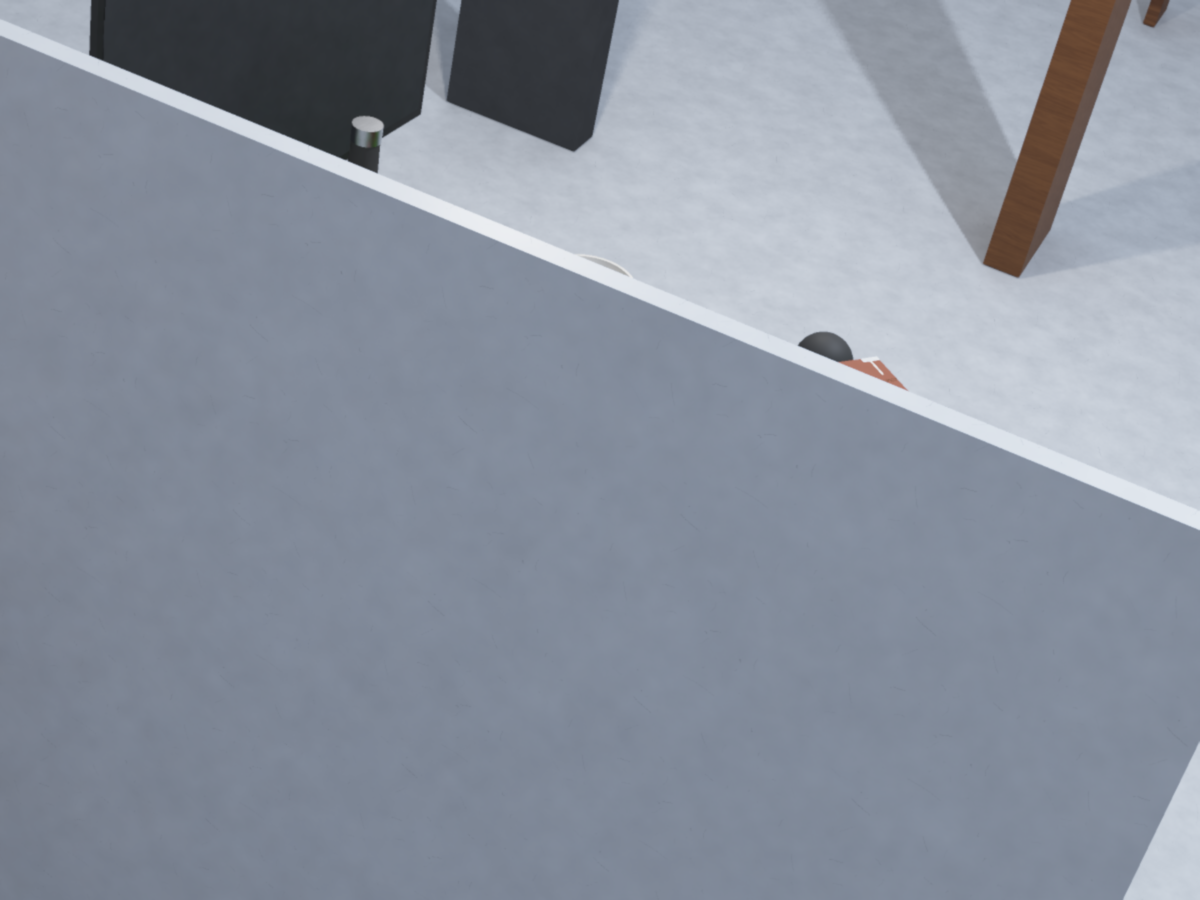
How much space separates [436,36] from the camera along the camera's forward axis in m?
4.474

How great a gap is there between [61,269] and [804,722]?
2.174 feet

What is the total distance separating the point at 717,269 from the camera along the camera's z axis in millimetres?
3916

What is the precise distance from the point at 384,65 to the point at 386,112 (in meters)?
0.068

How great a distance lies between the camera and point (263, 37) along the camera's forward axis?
2.082 metres

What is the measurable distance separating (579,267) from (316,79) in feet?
2.899

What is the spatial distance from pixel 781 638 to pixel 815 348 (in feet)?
2.751

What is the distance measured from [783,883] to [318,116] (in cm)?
103.8

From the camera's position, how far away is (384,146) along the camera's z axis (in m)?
4.063

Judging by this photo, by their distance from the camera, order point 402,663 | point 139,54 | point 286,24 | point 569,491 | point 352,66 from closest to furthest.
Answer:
point 569,491
point 402,663
point 139,54
point 286,24
point 352,66

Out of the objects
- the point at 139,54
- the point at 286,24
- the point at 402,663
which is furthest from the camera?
the point at 286,24

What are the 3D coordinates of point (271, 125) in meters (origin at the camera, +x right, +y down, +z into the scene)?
(-0.339, -0.334, 2.168)

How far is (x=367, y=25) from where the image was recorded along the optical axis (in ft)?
7.400

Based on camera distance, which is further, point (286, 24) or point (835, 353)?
point (835, 353)

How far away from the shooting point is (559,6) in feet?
13.211

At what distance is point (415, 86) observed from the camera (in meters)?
2.415

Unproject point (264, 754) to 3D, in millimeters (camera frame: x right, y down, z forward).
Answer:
(-287, 260, 1798)

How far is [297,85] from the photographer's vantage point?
2180 mm

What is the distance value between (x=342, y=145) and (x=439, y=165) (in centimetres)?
173.5

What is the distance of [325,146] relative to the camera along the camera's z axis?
7.505 ft

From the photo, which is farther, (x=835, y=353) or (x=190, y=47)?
(x=835, y=353)

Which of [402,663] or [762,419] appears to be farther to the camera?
[402,663]

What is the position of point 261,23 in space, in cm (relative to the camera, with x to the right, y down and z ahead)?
(-33.3, -41.9, 206.7)
